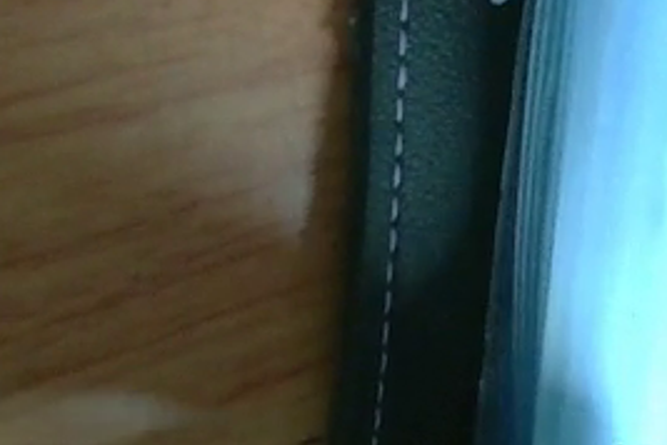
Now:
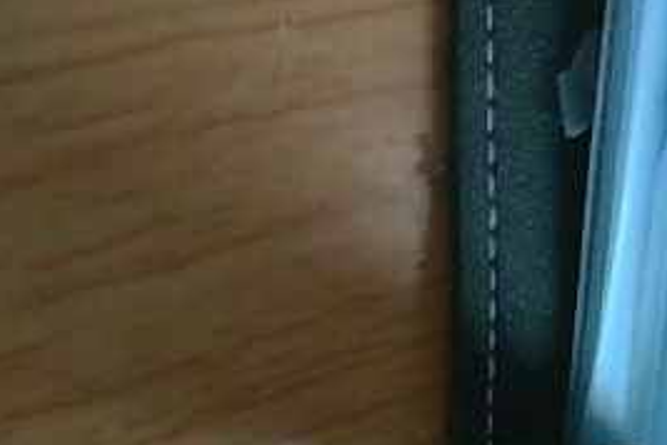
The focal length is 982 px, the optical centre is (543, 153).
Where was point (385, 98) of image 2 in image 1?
out of view
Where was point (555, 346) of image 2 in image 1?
[487, 221]
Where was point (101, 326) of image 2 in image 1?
[35, 181]
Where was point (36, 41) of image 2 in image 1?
out of view
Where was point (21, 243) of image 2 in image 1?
out of view
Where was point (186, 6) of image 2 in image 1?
out of view
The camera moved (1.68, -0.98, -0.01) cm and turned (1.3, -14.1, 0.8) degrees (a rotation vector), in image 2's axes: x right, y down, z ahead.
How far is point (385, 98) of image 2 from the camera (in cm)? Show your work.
In image 1: out of view, so can't triangulate
Estimated depth ~ 8.5 cm
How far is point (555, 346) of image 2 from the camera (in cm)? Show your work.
In image 1: (487, 221)
Lens distortion: small
With the camera's turn undone = (487, 221) rotated by (-1.3, 14.1, -0.8) degrees = (732, 244)
Parallax in x = 732 - 555 = 177 px
Pixels from centre = 732 - 543 = 189 px
Depth = (focal length * move right - pixels from centre * move ahead) / parallax = (982 * 1.68 - 189 * (-0.01)) / 177 = (1649.76 - (-1.89)) / 177 = 1651.65 / 177 = 9.3 cm
